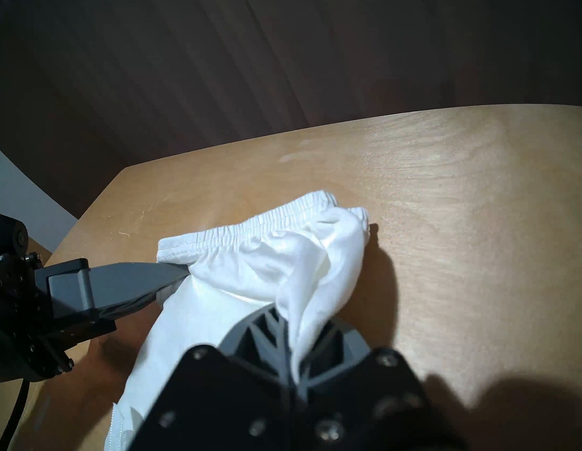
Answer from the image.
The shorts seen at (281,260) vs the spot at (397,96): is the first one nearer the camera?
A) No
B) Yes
B

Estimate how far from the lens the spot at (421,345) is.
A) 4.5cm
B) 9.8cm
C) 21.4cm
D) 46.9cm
B

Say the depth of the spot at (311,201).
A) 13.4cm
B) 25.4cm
A

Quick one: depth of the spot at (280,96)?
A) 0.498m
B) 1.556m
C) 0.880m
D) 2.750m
C

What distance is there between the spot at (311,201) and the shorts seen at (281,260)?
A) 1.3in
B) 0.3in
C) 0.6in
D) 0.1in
A

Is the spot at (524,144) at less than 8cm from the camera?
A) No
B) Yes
A

